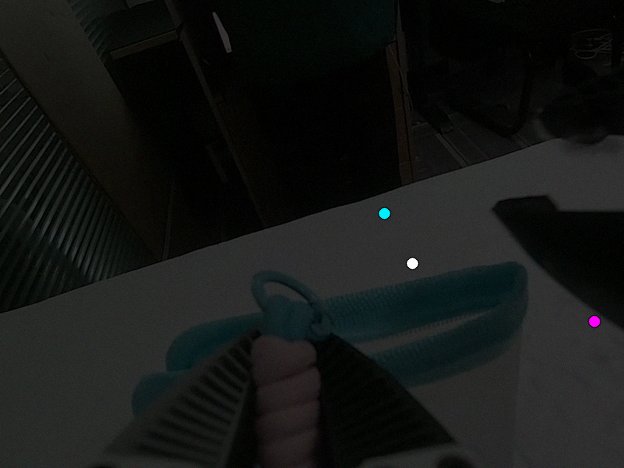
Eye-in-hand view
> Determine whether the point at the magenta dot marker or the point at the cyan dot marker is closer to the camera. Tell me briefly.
Going with the point at the magenta dot marker.
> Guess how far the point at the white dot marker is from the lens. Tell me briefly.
Depth: 42.3 cm.
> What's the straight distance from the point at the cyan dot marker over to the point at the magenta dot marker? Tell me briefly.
About 22.0 cm.
